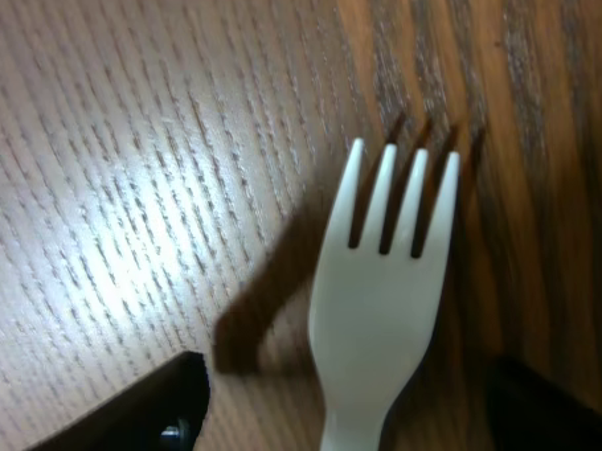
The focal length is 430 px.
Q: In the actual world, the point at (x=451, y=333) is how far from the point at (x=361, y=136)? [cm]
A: 4.7
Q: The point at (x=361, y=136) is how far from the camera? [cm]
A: 8.3
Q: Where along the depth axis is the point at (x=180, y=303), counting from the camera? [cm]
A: 10.1
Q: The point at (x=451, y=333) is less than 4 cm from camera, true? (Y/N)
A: N
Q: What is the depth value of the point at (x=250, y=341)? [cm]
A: 10.1
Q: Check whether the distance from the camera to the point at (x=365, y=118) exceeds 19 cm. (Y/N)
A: N
